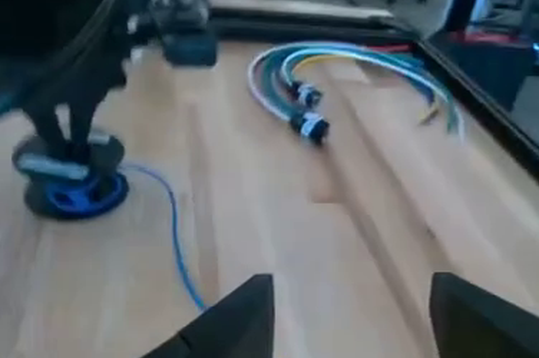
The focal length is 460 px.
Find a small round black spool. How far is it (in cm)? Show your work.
Pixel: (85, 199)
Opposite edges: (75, 182), (80, 219)
Apparent size = √((80 - 75)² + (219 - 182)²) = 37 px
Real size ≈ 2.5 cm
Distance from the camera = focal length × real size / apparent size = 460 × 2.5 / 37 = 31.1 cm
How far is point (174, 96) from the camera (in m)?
0.444
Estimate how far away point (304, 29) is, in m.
0.594
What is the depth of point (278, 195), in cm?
35.9
